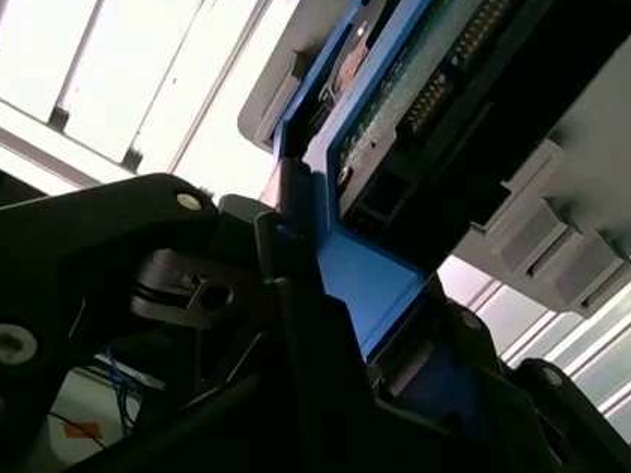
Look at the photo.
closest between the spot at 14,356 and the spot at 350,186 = spot at 14,356
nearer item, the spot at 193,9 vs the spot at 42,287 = spot at 42,287
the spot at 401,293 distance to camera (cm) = 13
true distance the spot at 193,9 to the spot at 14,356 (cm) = 23
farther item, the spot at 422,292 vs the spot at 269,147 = spot at 269,147
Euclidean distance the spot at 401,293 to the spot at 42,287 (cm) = 8
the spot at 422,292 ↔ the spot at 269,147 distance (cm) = 17
